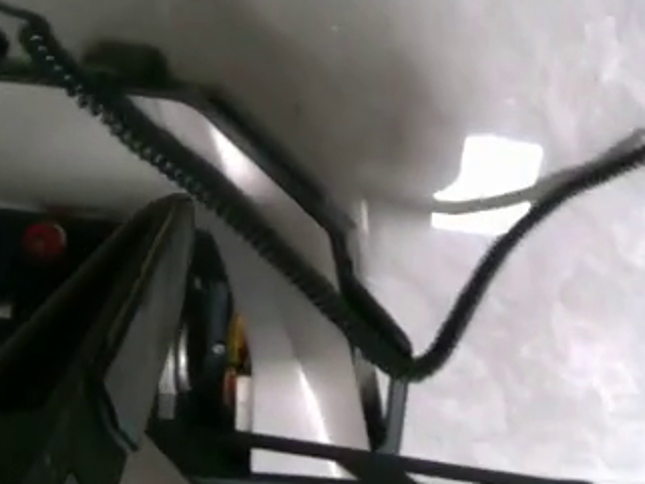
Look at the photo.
Of the spot at pixel 406,292 and the spot at pixel 623,115, the one sitting further away is the spot at pixel 406,292.
The depth at the spot at pixel 404,147 is 753 millimeters.
The depth at the spot at pixel 270,91 is 733 millimeters.
The estimated depth of the spot at pixel 422,193 from the camera is 775 millimeters.
The estimated depth of the spot at pixel 262,105 from the camera is 742 millimeters.
A string stretched from the spot at pixel 623,115 to the spot at pixel 270,91 would measure 394 millimeters.
The direct distance between the spot at pixel 422,193 and the spot at pixel 294,67 works out to 207 millimeters.
The distance between the lens and the spot at pixel 294,67 is 715 millimeters.
